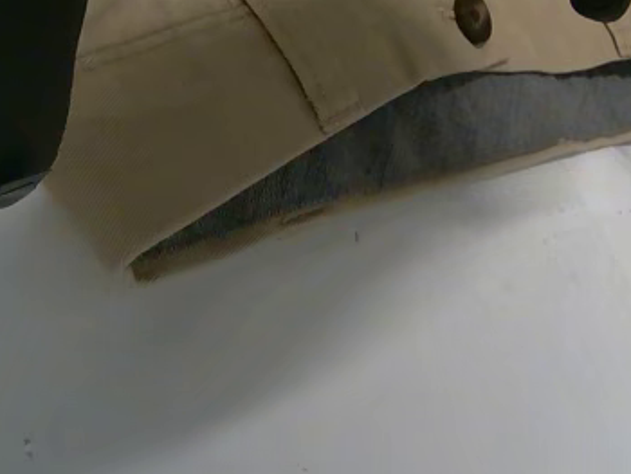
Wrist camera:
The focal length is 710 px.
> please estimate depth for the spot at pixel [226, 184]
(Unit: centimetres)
15.8 cm.
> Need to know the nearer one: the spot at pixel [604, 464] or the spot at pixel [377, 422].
The spot at pixel [377, 422].
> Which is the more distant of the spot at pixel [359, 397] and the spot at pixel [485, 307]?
The spot at pixel [485, 307].
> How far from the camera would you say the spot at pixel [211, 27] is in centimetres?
17.1 cm.
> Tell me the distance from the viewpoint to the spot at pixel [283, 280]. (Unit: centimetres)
16.9 cm.
